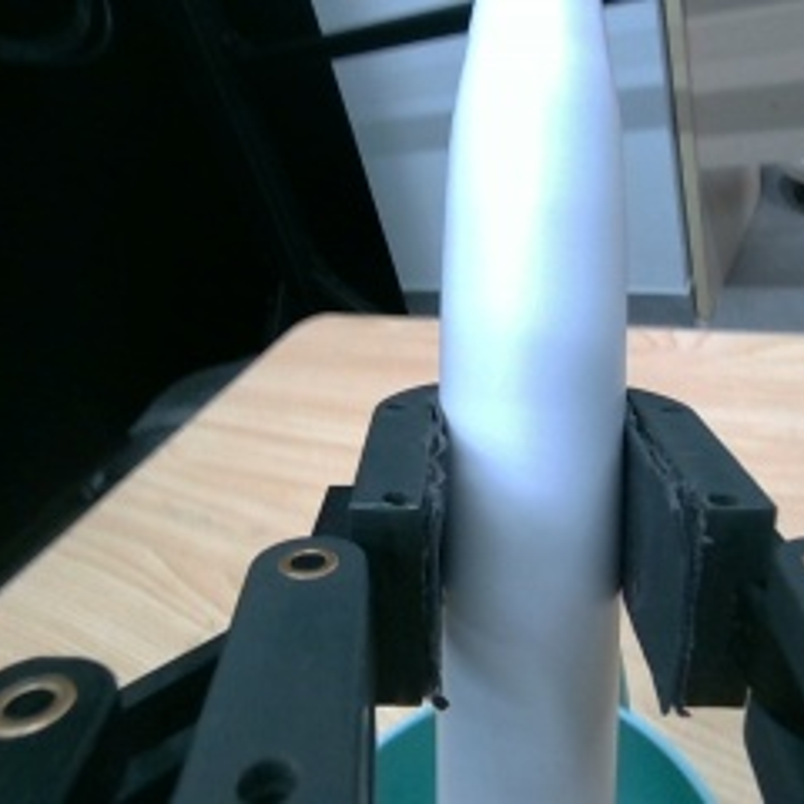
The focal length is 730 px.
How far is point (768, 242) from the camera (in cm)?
162.8
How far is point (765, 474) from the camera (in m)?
0.319
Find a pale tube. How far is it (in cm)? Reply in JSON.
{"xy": [530, 289], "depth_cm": 8.7}
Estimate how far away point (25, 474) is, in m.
1.074
